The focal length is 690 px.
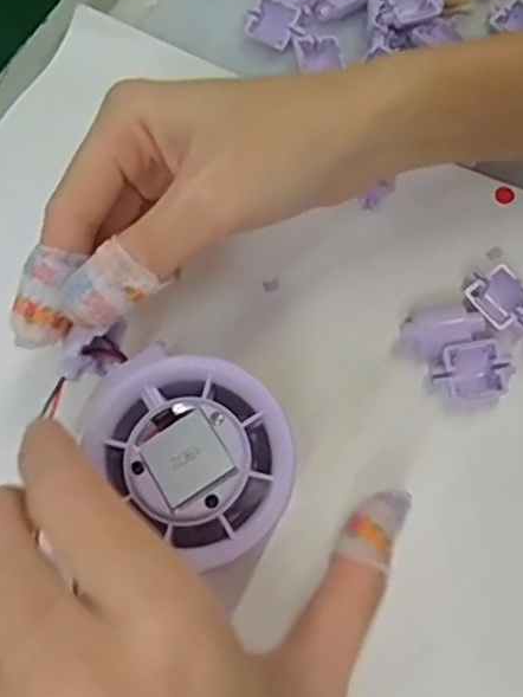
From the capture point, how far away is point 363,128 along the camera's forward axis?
203 millimetres

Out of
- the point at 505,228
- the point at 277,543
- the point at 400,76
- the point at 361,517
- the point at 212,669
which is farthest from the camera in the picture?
the point at 505,228

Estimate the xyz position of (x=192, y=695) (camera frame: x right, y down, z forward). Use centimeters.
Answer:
(-1.3, 6.4, 13.6)

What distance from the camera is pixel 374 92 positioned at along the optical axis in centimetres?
20.5

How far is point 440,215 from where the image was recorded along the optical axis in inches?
10.63

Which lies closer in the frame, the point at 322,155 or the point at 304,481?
the point at 322,155

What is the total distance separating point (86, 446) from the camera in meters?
0.198

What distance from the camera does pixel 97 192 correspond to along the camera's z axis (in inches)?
8.11

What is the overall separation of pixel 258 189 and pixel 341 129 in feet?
0.110

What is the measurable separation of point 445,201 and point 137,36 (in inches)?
5.97

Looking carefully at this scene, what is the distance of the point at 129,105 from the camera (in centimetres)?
20.2

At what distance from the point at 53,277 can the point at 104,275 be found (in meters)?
0.017

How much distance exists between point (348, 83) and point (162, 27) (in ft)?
0.460

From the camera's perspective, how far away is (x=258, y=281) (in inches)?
10.48

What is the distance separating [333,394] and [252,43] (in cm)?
16.1

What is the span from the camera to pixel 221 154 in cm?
19.0

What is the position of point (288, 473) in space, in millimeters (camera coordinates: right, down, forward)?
(8, 34, 194)

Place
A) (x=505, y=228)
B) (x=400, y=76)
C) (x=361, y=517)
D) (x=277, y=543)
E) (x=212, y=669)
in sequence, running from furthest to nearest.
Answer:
(x=505, y=228)
(x=277, y=543)
(x=400, y=76)
(x=361, y=517)
(x=212, y=669)

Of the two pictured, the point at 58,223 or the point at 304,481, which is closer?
the point at 58,223

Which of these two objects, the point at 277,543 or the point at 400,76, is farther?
the point at 277,543

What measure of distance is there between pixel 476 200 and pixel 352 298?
0.217ft

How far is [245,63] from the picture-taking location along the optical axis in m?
0.298

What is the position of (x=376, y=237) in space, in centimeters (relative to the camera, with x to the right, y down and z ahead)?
(4.6, -4.4, 26.8)
